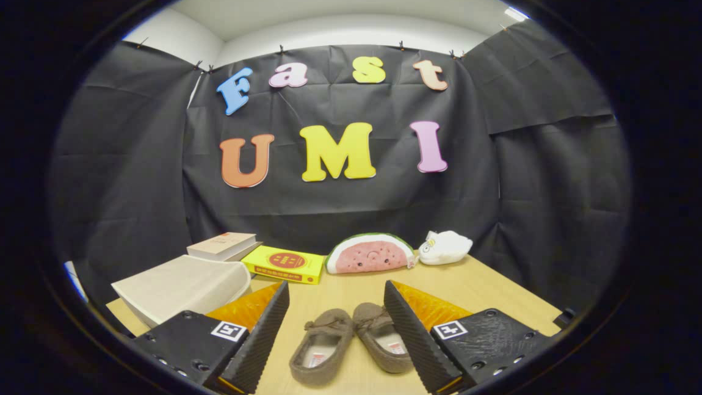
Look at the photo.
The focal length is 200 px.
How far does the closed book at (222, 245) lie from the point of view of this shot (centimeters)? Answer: ~59.2 centimeters
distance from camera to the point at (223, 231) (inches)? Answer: ~36.4 inches
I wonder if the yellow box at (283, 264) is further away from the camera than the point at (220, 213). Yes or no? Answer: No
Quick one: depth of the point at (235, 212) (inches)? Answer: ~37.0 inches
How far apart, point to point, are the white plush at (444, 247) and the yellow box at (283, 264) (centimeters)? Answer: ~51.9 centimeters
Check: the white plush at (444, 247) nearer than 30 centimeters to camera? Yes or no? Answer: No
